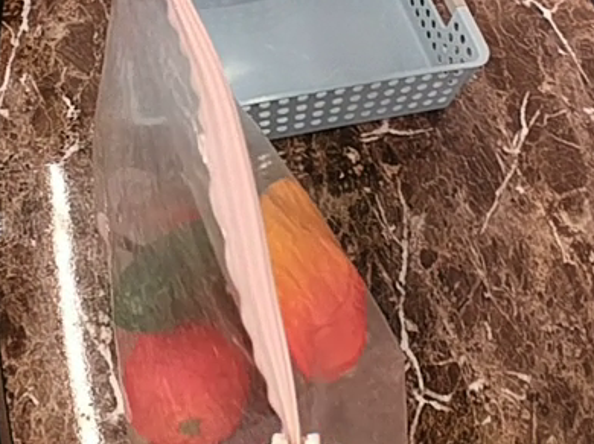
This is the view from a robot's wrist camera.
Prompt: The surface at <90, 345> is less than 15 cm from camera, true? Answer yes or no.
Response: No

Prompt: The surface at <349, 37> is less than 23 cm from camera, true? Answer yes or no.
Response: No

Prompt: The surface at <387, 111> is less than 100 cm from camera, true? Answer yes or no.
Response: Yes

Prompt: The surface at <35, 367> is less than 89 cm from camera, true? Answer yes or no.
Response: Yes

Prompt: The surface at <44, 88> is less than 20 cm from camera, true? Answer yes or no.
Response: No

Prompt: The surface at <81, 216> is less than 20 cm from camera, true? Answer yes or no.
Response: No

